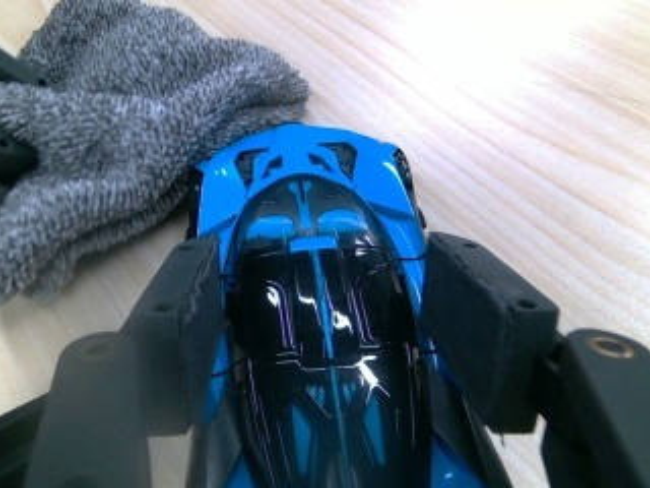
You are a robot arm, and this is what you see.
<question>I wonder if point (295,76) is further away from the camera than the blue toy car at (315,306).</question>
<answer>yep</answer>
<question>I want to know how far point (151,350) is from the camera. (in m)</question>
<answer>0.065 metres.</answer>
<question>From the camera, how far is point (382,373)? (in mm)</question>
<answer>It's about 80 millimetres away.</answer>
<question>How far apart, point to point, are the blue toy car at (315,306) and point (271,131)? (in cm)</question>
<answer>8.0 centimetres</answer>
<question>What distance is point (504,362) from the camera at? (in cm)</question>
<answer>Somewhere near 7.1 centimetres.</answer>
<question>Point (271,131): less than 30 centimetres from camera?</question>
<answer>yep</answer>
